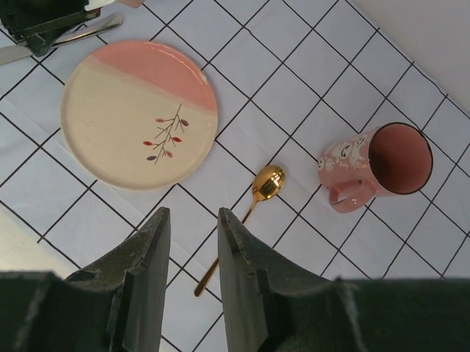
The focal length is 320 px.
How much is the width of the plate (cm)? Leave out the unit.
20.8
Camera-to-thin silver utensil @ [7, 54] range (cm)? Leave out the unit.
41.8
